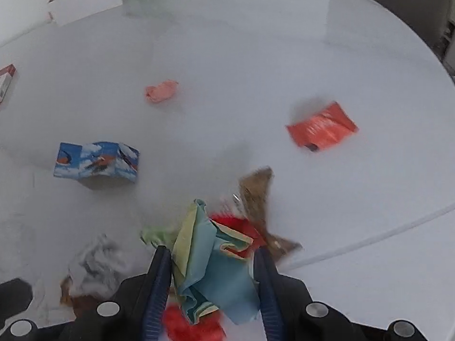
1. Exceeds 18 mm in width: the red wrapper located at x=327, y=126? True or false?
true
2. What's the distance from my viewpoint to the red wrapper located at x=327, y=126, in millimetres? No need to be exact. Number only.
324
